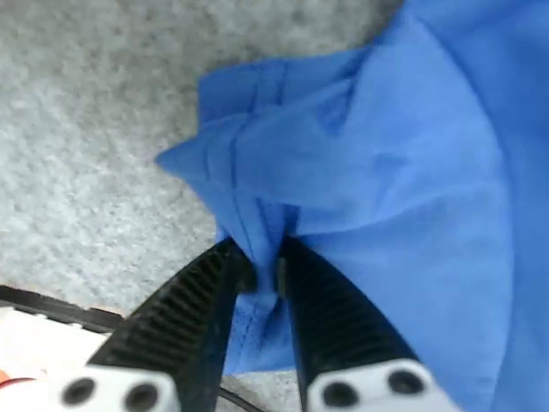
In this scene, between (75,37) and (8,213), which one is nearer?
(75,37)

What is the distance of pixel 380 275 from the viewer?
0.413 feet

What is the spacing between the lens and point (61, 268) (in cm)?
14.4

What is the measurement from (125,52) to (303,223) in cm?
6.4

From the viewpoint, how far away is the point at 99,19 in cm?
7.7

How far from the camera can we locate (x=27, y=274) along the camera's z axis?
153 millimetres

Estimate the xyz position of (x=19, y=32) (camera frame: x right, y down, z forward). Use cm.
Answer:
(-5.3, -3.6, 8.3)

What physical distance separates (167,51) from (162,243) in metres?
0.06

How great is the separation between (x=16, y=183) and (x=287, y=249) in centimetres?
8.2

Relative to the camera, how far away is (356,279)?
0.13 m

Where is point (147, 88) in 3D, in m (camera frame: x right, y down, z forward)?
(-0.027, -0.025, 0.085)

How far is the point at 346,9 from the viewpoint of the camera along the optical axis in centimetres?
6.7

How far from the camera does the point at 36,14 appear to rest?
0.261 ft

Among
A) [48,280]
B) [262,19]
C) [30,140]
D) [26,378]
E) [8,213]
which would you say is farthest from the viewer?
[26,378]

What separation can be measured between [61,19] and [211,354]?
0.258 ft

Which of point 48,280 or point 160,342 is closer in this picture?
point 160,342

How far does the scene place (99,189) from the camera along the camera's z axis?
111mm
